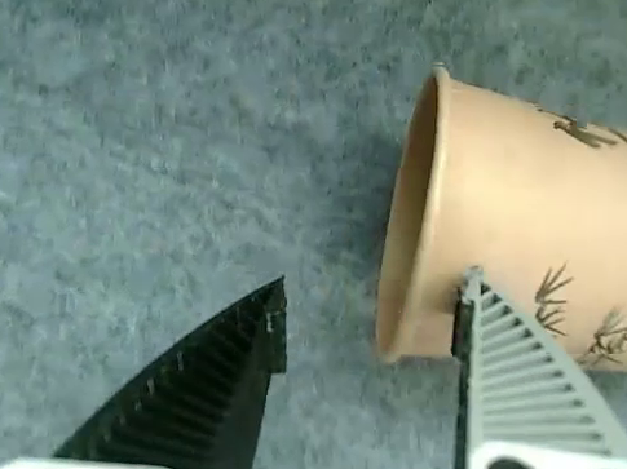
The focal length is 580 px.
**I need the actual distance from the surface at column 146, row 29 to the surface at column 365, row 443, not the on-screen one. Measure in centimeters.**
The distance from the surface at column 146, row 29 to the surface at column 365, row 443 is 15 cm.

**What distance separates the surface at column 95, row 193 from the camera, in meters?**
Looking through the camera, the surface at column 95, row 193 is about 0.20 m away.

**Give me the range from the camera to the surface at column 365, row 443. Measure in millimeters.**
The camera sees the surface at column 365, row 443 at a depth of 190 mm.

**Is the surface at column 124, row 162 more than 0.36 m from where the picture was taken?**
No.

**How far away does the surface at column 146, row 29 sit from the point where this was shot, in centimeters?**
The camera is separated from the surface at column 146, row 29 by 19 cm.

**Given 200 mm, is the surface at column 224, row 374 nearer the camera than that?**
Yes.

